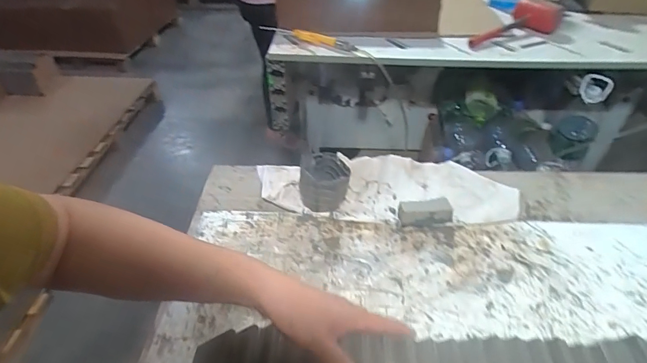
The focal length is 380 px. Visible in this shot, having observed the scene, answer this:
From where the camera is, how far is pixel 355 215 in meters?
0.553

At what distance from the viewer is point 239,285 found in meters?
0.346

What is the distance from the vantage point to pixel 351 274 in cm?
48.4

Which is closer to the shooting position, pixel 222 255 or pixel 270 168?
pixel 222 255

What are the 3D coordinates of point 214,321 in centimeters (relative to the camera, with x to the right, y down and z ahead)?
(-12.3, 15.9, 43.4)

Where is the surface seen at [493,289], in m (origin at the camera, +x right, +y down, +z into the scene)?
(0.207, 0.132, 0.468)

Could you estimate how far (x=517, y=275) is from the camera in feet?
1.581

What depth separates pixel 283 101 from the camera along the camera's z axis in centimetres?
126.0

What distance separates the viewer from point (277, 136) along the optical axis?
2503mm

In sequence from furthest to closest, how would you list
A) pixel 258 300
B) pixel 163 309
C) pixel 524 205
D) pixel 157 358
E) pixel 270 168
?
1. pixel 270 168
2. pixel 524 205
3. pixel 163 309
4. pixel 157 358
5. pixel 258 300

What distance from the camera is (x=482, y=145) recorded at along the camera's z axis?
1364 millimetres

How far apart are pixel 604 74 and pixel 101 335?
6.478 feet

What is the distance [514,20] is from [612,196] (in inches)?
29.78

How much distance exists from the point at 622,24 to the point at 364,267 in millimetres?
1243

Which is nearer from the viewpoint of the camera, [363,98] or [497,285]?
[497,285]

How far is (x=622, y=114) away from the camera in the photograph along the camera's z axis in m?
1.452

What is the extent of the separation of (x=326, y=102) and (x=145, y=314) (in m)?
1.179

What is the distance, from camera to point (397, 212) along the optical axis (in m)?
0.553

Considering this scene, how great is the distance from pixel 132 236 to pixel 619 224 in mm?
627

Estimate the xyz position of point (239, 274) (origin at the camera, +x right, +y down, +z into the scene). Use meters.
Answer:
(-0.076, 0.084, 0.346)

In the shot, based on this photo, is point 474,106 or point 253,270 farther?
point 474,106

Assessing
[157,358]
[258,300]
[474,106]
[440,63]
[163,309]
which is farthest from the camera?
[474,106]

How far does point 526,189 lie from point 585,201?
8.2cm
